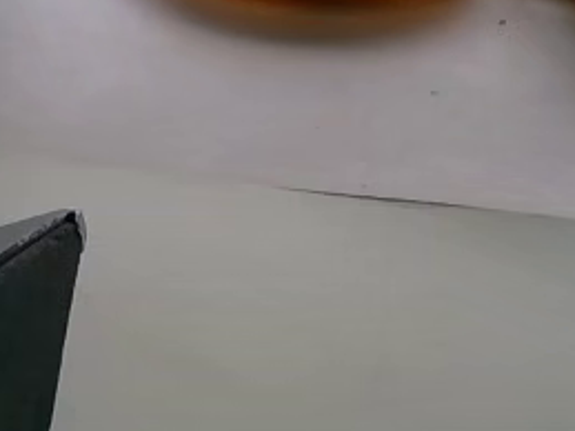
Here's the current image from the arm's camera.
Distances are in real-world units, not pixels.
d(the point at <25, 267>, the point at <560, 263>): 218 millimetres.
range to the point at <216, 141>: 307 millimetres.
depth reading for the point at <194, 343>: 232 millimetres.
